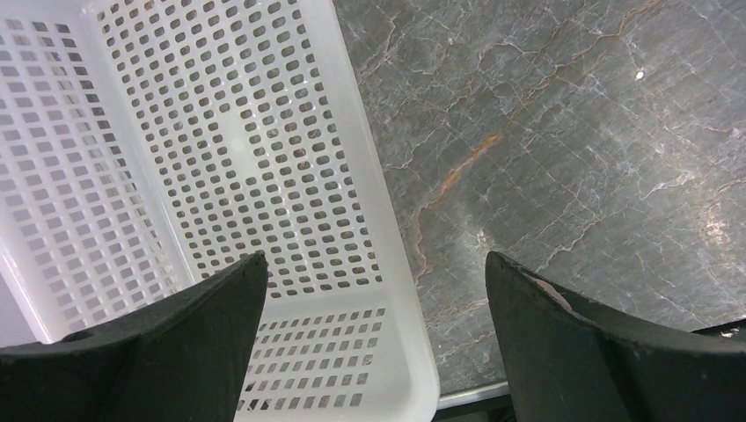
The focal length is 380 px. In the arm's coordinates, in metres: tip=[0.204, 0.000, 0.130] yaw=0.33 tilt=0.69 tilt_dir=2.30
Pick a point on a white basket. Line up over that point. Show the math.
White basket: pixel (177, 127)
Where the gripper would land: (386, 245)
Gap right in the picture ≈ -0.201 m
Gap up in the picture ≈ 0.046 m
Picture right, in the arm's axes = (cos(yaw), sin(yaw)) = (cos(0.33), sin(0.33)) = (0.946, 0.324)
Picture up, in the arm's axes = (-sin(yaw), cos(yaw)) = (-0.324, 0.946)
Move = gap right × picture right + gap up × picture up = -0.201 × (0.946, 0.324) + 0.046 × (-0.324, 0.946) = (-0.205, -0.022) m
Target = tip + move = (0.204, 0.000) + (-0.205, -0.022) = (-0.001, -0.022) m
Length of the move = √((-0.205)² + (-0.022)²) = 0.206 m
Already lined up (within 0.02 m)? 0.206 ≥ 0.02, so no
